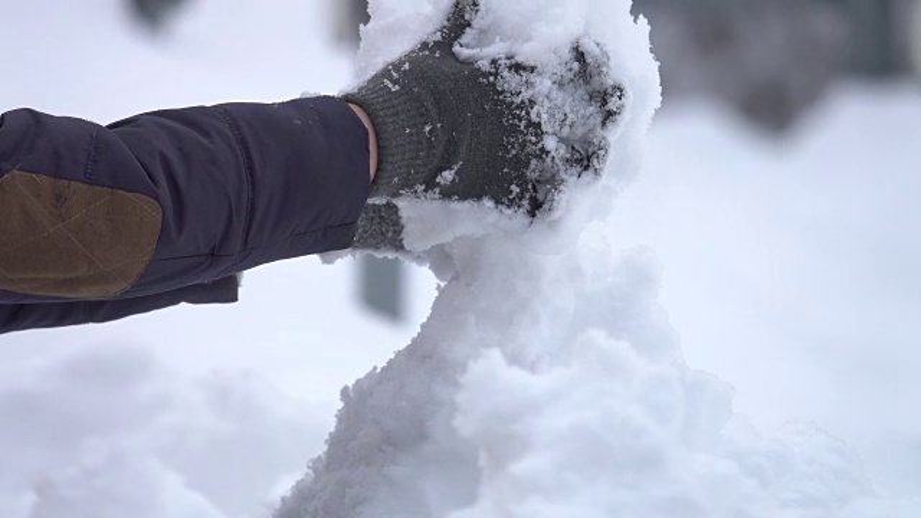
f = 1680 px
> What is the length of the ribbed knit cuff near x=400, y=135 at its widest or tallest, whichever is longer?
Taking its longest dimension, the ribbed knit cuff near x=400, y=135 measures about 3.1 inches.
